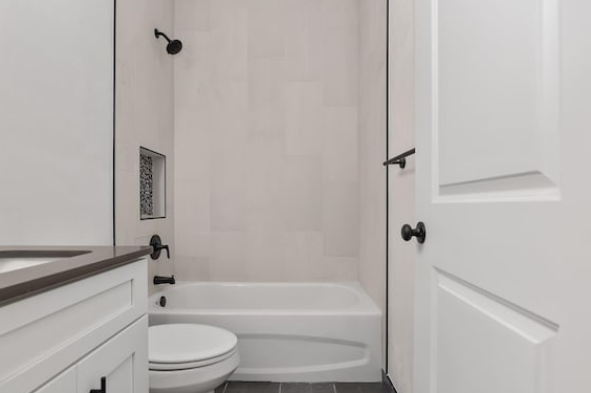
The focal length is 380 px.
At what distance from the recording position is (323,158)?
287 centimetres

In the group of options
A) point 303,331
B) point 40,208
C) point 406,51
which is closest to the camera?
point 40,208

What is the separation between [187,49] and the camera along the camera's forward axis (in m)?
2.85

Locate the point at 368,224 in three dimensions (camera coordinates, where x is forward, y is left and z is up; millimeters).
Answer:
(2551, -494, -193)

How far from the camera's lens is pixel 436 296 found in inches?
34.3

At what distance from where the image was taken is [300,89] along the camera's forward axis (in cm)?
287

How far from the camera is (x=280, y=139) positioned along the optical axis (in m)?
2.88

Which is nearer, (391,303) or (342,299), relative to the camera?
(391,303)

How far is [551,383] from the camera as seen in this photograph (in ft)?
1.62

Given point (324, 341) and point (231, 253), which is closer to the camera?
point (324, 341)

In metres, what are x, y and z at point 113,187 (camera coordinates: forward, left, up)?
(1.90, 0.92, 0.05)

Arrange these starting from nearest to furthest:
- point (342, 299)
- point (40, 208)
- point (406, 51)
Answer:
point (40, 208) < point (406, 51) < point (342, 299)

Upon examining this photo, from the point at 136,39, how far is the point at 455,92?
201 cm

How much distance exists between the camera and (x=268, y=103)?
2.87 meters

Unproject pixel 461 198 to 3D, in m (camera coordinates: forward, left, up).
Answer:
(0.74, -0.33, 0.00)

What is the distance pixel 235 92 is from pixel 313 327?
5.89ft

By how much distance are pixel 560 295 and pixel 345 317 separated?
1.74 metres

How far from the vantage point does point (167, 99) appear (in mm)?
2691

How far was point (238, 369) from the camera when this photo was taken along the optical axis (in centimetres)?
211

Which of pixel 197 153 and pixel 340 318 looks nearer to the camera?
pixel 340 318

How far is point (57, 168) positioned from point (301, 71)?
1.90 meters

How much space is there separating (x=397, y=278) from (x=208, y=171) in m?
1.66

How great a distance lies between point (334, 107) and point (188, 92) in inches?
43.9
